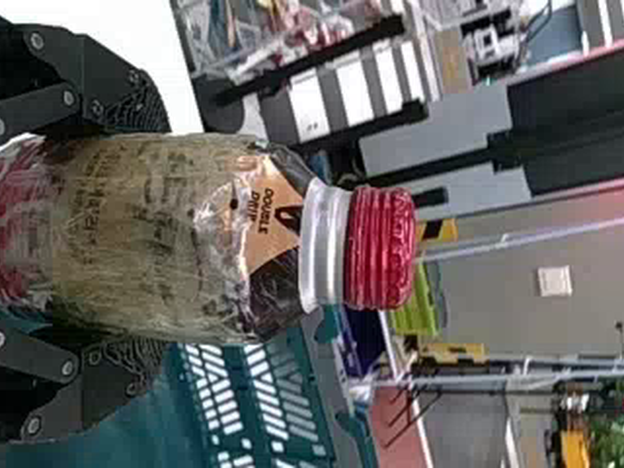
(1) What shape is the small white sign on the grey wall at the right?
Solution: Roughly square
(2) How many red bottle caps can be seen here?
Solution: One
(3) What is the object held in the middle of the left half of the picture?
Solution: It is a bottle with a red cap, wrapped in clear plastic.
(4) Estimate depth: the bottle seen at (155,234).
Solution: 4.8 in
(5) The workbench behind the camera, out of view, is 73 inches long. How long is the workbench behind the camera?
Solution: 73 inches
